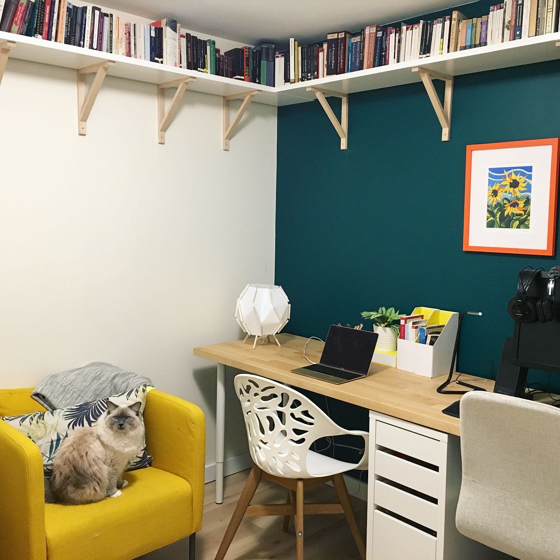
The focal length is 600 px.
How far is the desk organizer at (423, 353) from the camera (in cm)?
268.2
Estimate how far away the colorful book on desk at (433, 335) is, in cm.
268.0
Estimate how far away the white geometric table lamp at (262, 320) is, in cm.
313.1
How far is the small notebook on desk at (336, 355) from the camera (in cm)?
273.4
